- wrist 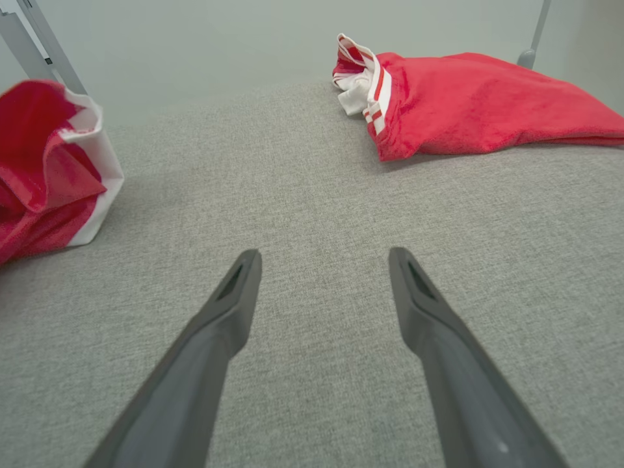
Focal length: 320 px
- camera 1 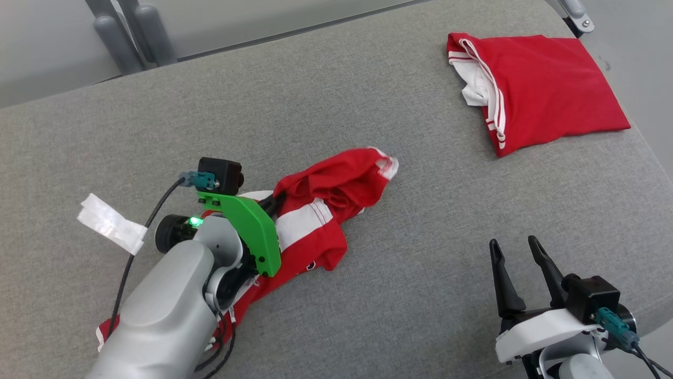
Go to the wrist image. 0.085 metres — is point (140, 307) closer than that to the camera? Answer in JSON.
{"answer": false}
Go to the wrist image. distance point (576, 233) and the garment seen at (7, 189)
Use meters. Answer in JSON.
{"answer_m": 0.32}
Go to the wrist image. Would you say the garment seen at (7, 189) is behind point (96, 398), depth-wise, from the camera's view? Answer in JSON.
{"answer": true}
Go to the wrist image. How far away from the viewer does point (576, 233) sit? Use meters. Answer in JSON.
{"answer_m": 0.18}
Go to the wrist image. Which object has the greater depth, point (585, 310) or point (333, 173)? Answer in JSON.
{"answer": "point (333, 173)"}
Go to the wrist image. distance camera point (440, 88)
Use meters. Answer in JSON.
{"answer_m": 0.25}
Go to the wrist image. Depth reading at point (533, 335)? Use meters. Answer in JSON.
{"answer_m": 0.14}
